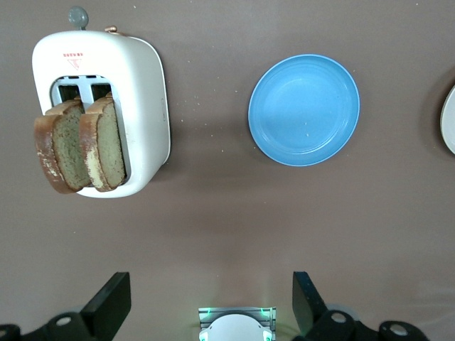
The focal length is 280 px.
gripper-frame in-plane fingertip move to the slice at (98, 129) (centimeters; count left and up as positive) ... (+14, +10)
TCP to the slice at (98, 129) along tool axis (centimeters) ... 15
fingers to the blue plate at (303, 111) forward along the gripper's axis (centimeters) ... 36
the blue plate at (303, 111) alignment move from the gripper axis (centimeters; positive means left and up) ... (-15, +15)
